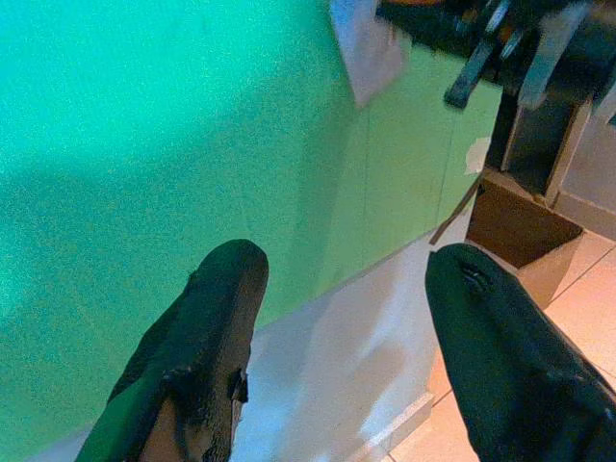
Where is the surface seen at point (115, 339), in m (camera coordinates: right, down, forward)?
(-0.121, 0.067, 0.242)

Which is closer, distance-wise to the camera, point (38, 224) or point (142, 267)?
point (38, 224)

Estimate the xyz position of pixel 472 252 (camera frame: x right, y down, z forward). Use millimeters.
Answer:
(36, 5, 86)

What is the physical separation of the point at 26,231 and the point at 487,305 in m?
0.202

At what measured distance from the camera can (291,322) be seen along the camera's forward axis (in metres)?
0.353

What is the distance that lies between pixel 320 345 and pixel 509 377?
0.360 m

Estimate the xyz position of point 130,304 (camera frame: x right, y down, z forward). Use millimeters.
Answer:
(-109, 44, 237)

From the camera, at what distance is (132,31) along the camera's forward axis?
172 millimetres

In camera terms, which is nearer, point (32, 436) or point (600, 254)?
point (32, 436)

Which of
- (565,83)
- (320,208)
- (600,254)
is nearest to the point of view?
(565,83)

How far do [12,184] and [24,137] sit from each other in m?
0.022

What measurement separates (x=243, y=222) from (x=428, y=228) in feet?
0.797

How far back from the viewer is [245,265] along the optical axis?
8.7cm

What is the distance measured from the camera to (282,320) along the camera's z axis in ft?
1.129

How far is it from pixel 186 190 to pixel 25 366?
132mm

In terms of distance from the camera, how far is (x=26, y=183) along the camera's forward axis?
17.5 cm

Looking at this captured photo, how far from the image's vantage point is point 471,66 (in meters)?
0.191

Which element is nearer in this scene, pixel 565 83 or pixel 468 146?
pixel 565 83

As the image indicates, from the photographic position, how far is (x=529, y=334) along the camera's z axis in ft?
0.212

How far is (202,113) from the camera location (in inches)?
8.20

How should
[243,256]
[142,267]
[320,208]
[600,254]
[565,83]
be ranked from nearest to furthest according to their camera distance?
1. [243,256]
2. [565,83]
3. [142,267]
4. [320,208]
5. [600,254]

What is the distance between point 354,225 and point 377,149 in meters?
0.069

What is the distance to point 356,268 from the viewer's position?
37.6cm
